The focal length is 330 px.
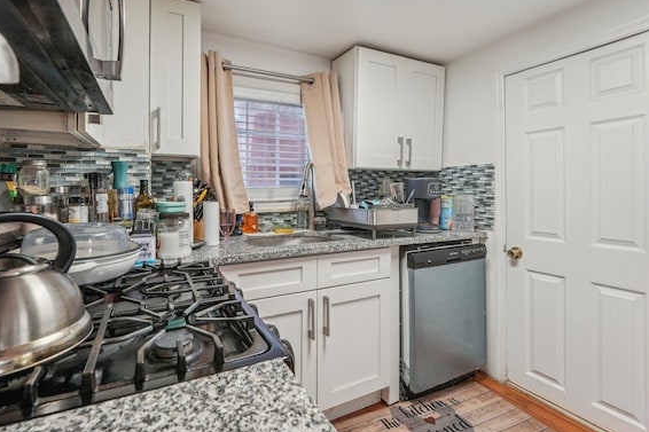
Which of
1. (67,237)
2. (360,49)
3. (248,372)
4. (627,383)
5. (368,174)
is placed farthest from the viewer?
(368,174)

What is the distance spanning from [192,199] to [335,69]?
4.73 ft

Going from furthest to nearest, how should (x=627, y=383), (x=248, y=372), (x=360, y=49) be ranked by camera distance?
(x=360, y=49), (x=627, y=383), (x=248, y=372)

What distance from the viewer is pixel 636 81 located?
5.20 feet

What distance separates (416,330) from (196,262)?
50.0 inches

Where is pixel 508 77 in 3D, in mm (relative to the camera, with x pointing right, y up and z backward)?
(1156, 874, -2131)

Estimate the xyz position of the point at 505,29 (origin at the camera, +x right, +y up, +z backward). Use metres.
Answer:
(1.08, 1.12, -2.03)

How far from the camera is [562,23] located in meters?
1.85

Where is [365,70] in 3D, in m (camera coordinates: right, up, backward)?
(0.27, 0.96, -2.21)

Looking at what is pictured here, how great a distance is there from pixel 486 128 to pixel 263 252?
171 centimetres

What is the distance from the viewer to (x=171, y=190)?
1941 mm

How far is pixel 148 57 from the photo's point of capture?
5.14 ft

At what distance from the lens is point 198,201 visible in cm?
179

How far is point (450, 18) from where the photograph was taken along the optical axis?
1912 millimetres

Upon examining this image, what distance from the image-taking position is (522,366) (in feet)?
6.85

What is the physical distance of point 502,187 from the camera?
217cm

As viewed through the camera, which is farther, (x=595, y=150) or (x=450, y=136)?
(x=450, y=136)

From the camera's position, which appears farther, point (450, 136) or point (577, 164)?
point (450, 136)

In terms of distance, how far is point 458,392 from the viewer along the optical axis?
2.06m

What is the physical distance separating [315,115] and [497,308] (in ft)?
5.73

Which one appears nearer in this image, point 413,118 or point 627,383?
point 627,383

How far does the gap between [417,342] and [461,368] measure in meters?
0.42

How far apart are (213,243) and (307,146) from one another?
996mm
